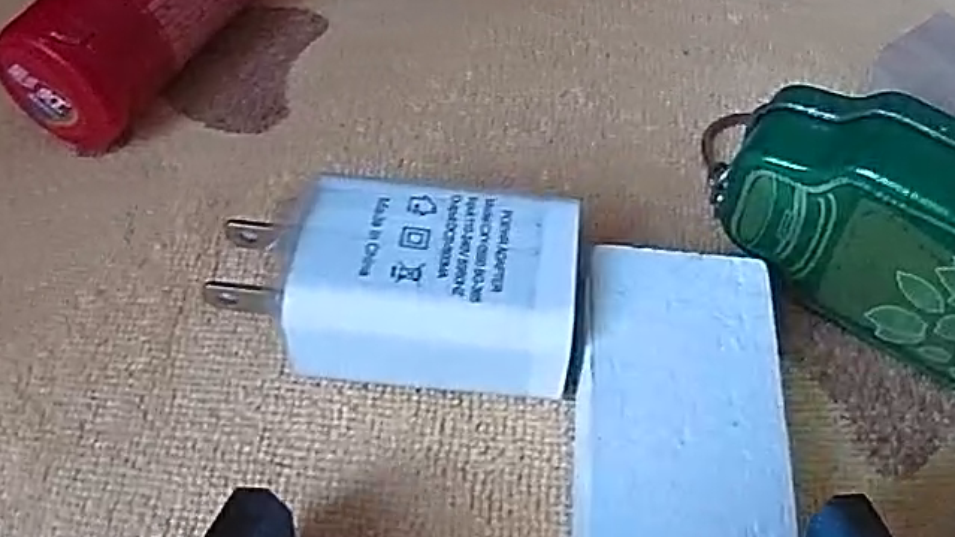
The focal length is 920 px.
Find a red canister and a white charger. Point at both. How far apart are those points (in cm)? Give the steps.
Red canister: at (108, 33), depth: about 16.1 cm
White charger: at (407, 283), depth: about 13.2 cm
Gap in the image plane: about 8.0 cm
Depth gap = 16.1 - 13.2 = 2.9 cm
Distance = sqrt(gap in the image plane^2 + depth gap^2) = sqrt(8.0^2 + 2.9^2) = 8.5 cm
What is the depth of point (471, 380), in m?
0.136
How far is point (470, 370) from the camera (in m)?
0.134
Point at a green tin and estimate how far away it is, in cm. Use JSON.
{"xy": [937, 243], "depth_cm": 13.0}
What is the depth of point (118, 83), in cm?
16.2
